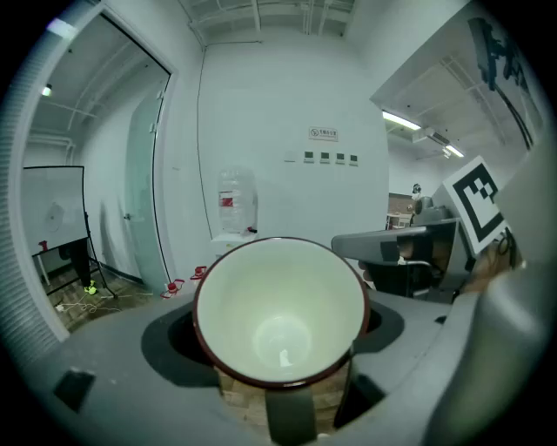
**Compute the depth of the surface at x=190, y=192 in camera coordinates.**
Approximately 0.97 m.

**In the actual world, the surface at x=190, y=192 is how far from the surface at x=338, y=118?**
They're about 1.38 m apart.

**Please verify whether the lens is less than 2 m from the surface at x=220, y=117. Write 1 for yes and 0 for no.**
1

**What's the depth of the surface at x=263, y=108 in this frame?**
0.86 m.

**Tell me how far into the scene the surface at x=259, y=143 sits, measured from the camera.**
Estimated at 0.92 m.

**How far away from the viewer does the surface at x=191, y=161 sit?**
Its depth is about 0.92 m.

